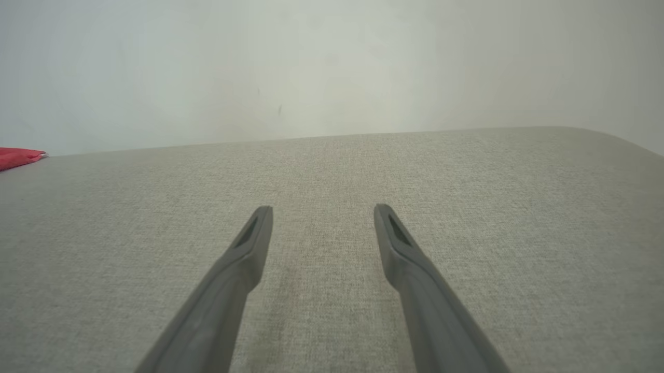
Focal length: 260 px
| the pale wall at [332, 67] z distance from camera (mm) | 427 |
| farther object (the spot at [184, 320] | the spot at [509, 82]) | spot at [509, 82] |
| the spot at [568, 263] distance from viewpoint (mm) | 133 |
| lens-to-spot at [213, 97] distance (mm) | 467 |
| the spot at [571, 38] depth estimate (mm) | 377 |
| 3D dist the spot at [571, 38] to the spot at [522, 73] (mm) | 82 |
